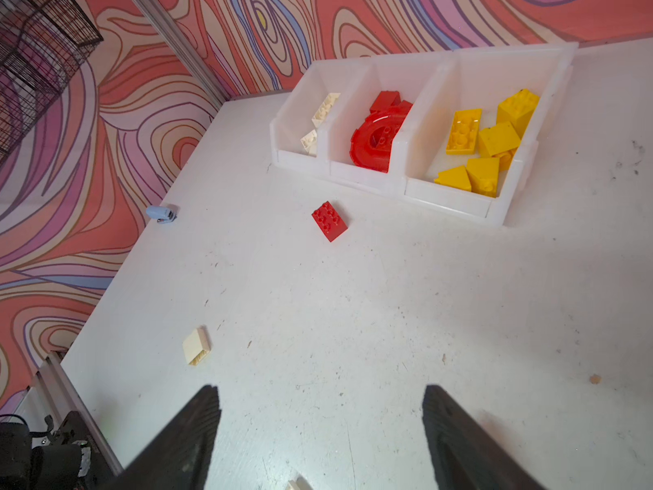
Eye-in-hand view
| less depth (the surface at 556,365 vs the surface at 519,136) | The surface at 556,365 |
| distance the surface at 519,136 to the surface at 345,457 | 38.2 cm |
| measured depth of the surface at 598,18 | 36.8 cm |
| depth at the surface at 567,297 | 26.1 cm |
